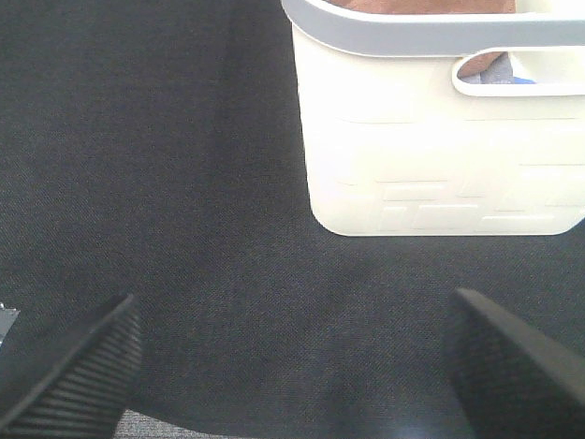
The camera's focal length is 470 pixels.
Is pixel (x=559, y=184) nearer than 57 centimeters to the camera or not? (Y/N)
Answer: Y
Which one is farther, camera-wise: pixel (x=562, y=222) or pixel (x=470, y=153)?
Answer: pixel (x=562, y=222)
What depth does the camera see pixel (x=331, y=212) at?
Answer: 35.1 centimeters
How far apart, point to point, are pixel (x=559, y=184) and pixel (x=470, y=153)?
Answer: 7.7 centimeters
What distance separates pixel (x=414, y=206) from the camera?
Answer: 33.4 centimeters
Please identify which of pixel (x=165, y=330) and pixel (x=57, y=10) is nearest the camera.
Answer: pixel (x=165, y=330)
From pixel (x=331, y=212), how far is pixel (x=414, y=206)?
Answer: 6.0 centimeters
